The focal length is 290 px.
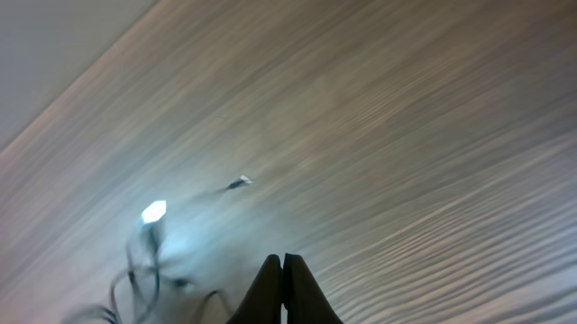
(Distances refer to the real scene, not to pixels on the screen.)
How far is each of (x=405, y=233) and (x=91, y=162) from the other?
0.517m

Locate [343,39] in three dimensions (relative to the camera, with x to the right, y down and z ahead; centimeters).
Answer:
(7.6, -16.0, 38.1)

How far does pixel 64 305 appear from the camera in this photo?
0.502 metres

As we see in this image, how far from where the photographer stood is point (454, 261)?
0.320 meters

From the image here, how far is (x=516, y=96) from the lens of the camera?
31.4 centimetres

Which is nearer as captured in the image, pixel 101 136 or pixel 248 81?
pixel 248 81

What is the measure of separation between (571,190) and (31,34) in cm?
72.8

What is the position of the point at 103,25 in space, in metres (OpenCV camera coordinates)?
(-0.305, -0.227, 0.483)

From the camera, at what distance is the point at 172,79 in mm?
466

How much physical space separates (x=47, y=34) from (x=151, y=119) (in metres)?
0.203

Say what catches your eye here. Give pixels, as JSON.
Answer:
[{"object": "cables", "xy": [156, 271]}]

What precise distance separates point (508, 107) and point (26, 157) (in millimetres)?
795

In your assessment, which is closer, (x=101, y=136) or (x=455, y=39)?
(x=455, y=39)

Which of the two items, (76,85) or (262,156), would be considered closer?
(262,156)

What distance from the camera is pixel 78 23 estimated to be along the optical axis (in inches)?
18.21

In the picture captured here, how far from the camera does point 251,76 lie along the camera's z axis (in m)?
0.420

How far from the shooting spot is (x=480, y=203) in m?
0.317

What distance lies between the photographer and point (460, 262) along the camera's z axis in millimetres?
319
